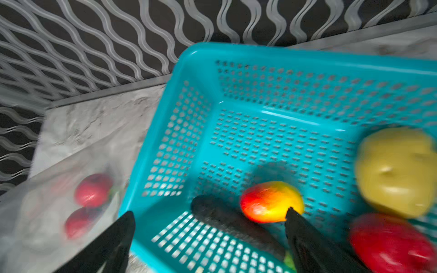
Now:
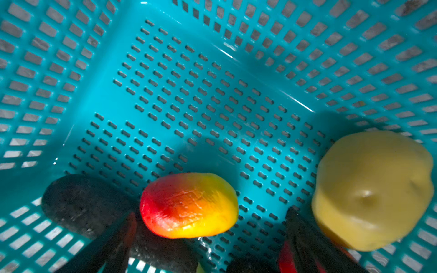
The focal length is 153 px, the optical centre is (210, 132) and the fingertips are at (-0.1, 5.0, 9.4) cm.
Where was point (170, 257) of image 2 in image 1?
[265, 240]
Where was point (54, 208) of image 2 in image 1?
[199, 209]
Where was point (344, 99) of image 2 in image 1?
[360, 119]
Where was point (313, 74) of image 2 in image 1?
[334, 108]
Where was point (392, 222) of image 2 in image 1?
[413, 183]
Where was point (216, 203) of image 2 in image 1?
[286, 193]
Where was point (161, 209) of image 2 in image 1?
[255, 200]
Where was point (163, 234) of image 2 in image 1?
[257, 218]
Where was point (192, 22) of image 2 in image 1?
[246, 103]
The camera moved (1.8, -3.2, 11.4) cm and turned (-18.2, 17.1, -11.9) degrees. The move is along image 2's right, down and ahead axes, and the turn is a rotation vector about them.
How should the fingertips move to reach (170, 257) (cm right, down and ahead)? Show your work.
Match in image 1: (265, 240)
Lens distortion: small
With the camera's turn undone = (265, 240) rotated by (18.2, -17.1, 11.9) degrees = (198, 179)
Shift in y = 179 - 257 = -78 px
Pixels from centre = 179 - 132 = 47 px
Depth = (focal length × move down - pixels from centre × move ahead) / shift = (153 × (-3.2) - 47 × 11.4) / (-78) = (-489.6 - 535.8) / (-78) = -1025.4 / (-78) = 13.1 cm
Right of the camera ≈ -3.5 cm
Down from the camera ≈ 10.1 cm
From the fingertips = (right, down, depth) - fingertips = (-3.5, 10.1, 13.1) - (-0.1, 5.0, 9.4) = (-3.4, 5.1, 3.7) cm
If I closed now, would that point be between the fingertips? no
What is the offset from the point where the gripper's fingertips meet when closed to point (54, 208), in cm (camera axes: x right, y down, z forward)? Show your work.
Match in image 1: (199, 209)
Lens distortion: small
With the camera's turn undone = (199, 209) rotated by (18.2, -17.1, 11.9) degrees = (143, 150)
Shift in x = 143 - 54 = 89 px
Pixels from centre = 143 - 210 = -67 px
Depth = (focal length × move right - pixels from centre × move ahead) / shift = (153 × 1.8 - (-67) × 11.4) / 89 = (275.4 - (-763.8)) / 89 = 1039.2 / 89 = 11.7 cm
Right of the camera ≈ -12.0 cm
Down from the camera ≈ 5.5 cm
From the fingertips = (right, down, depth) - fingertips = (-12.0, 5.5, 11.7) - (-0.1, 5.0, 9.4) = (-11.9, 0.5, 2.3) cm
If I closed now, would that point be between the fingertips? no
